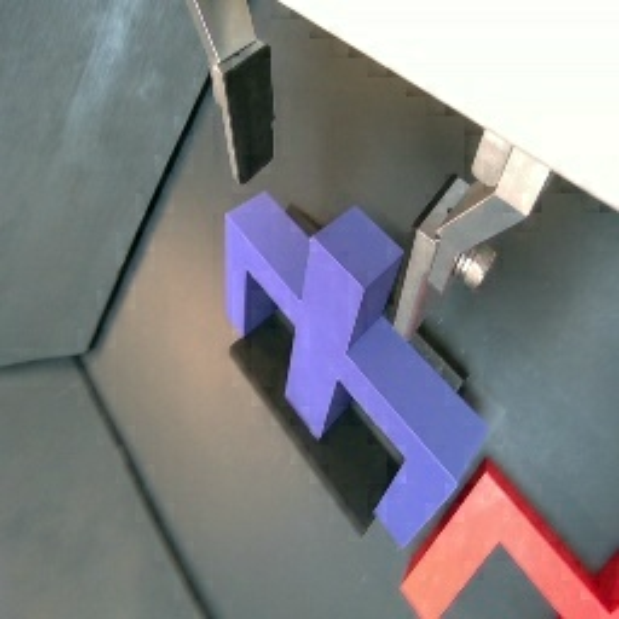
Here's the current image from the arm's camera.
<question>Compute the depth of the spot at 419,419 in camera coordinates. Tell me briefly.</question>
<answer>Around 166 mm.</answer>
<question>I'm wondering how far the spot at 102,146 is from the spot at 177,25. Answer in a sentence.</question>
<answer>It's about 97 mm.</answer>
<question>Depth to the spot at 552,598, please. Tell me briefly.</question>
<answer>173 mm.</answer>
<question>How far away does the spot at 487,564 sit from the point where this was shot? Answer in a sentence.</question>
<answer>The depth is 212 mm.</answer>
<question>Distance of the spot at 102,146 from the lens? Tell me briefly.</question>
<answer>315 mm or so.</answer>
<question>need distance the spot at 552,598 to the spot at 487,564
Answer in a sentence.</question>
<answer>My estimate is 42 mm.</answer>
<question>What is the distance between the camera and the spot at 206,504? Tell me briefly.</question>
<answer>Approximately 302 mm.</answer>
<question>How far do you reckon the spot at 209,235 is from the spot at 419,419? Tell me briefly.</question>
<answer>approx 213 mm</answer>
